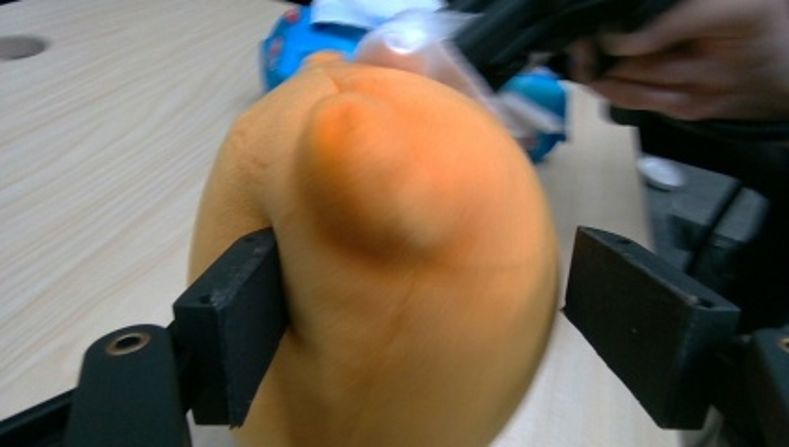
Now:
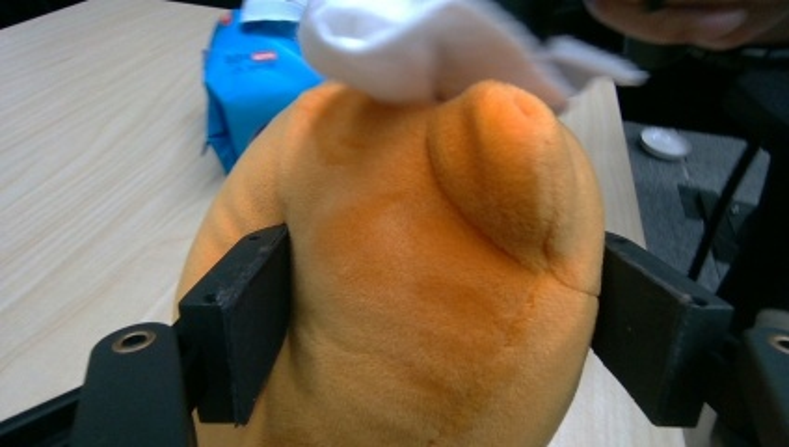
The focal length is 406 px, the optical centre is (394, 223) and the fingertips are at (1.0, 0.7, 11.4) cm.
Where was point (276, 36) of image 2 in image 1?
[342, 37]
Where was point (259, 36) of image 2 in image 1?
[327, 35]
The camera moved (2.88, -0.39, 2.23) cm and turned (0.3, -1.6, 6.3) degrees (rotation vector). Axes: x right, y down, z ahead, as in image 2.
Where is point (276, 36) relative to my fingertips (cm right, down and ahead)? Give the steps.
In image 1: (342, 37)
Lens distortion: small
With the camera's turn undone = (342, 37) rotated by (-0.3, 1.6, -6.3) degrees = (334, 46)
Parallax in x = 334 - 276 = 58 px
Pixels from centre = 334 - 394 = -60 px
Depth = (focal length * move right - pixels from centre * move ahead) / parallax = (406 * 2.88 - (-60) * 2.23) / 58 = (1169.28 - (-133.8)) / 58 = 1303.08 / 58 = 22.5 cm
Right of the camera = (x - centre x) * depth / focal length = (276 - 394) * 22.5 / 406 = -6.5 cm
Down from the camera = (y - centre y) * depth / focal length = (36 - 223) * 22.5 / 406 = -10.4 cm
From the fingertips = (right, down, depth) - fingertips = (-6.5, -10.4, 22.5) - (1.0, 0.7, 11.4) = (-7.5, -11.1, 11.1) cm
Between the fingers? no
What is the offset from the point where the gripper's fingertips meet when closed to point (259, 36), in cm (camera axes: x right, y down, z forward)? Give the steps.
In image 1: (327, 35)
Lens distortion: small
With the camera's turn undone = (327, 35) rotated by (-0.3, 1.6, -6.3) degrees = (319, 46)
Parallax in x = 319 - 259 = 60 px
Pixels from centre = 319 - 394 = -75 px
Depth = (focal length * move right - pixels from centre * move ahead) / parallax = (406 * 2.88 - (-75) * 2.23) / 60 = (1169.28 - (-167.25)) / 60 = 1336.53 / 60 = 22.3 cm
Right of the camera ≈ -7.5 cm
Down from the camera ≈ -10.4 cm
From the fingertips = (right, down, depth) - fingertips = (-7.5, -10.4, 22.3) - (1.0, 0.7, 11.4) = (-8.5, -11.1, 10.9) cm
Between the fingers? no
